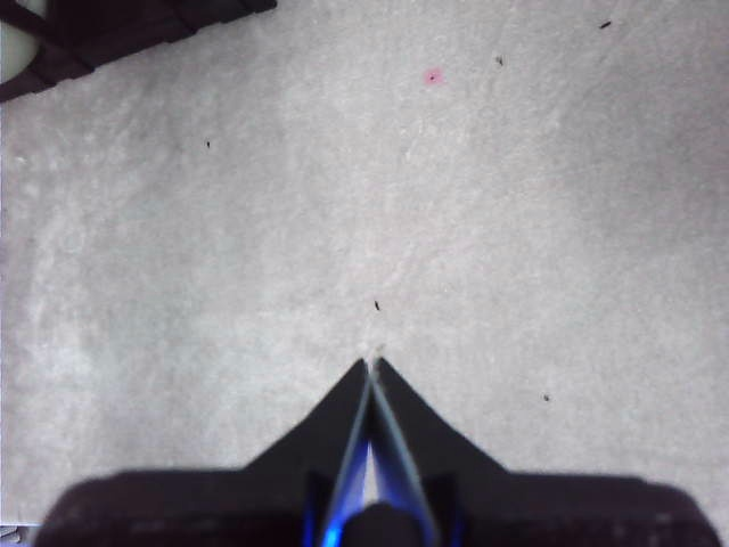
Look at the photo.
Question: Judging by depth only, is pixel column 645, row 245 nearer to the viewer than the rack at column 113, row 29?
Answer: Yes.

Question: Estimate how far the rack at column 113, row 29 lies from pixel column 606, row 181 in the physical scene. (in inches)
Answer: Approx. 13.3 in.

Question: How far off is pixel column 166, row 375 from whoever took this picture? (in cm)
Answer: Approx. 35.6 cm.

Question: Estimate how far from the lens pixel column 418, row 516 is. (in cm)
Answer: Approx. 7.5 cm.

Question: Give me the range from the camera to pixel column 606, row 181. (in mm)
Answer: Approx. 253 mm.

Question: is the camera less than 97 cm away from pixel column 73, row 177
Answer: Yes.

